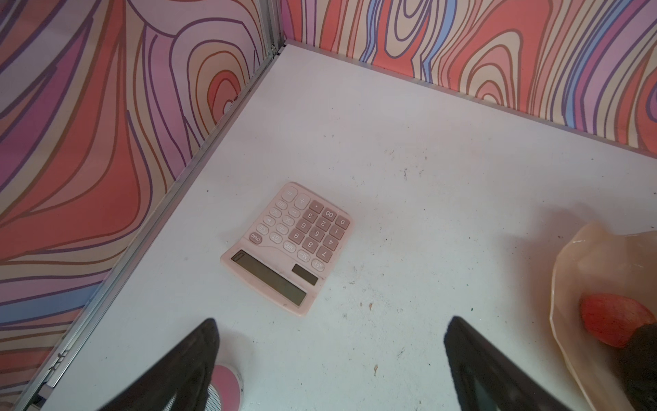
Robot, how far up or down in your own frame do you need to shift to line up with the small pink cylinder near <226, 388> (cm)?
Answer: Down by 16.2 cm.
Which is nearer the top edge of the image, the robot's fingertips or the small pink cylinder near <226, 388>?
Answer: The robot's fingertips.
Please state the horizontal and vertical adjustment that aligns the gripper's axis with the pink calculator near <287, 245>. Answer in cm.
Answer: Left by 5.2 cm / down by 9.2 cm.
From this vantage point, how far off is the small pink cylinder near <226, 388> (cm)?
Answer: 22.2 cm.
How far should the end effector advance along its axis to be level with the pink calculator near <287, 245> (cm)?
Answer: 18.1 cm.
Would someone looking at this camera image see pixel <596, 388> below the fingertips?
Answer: Yes.
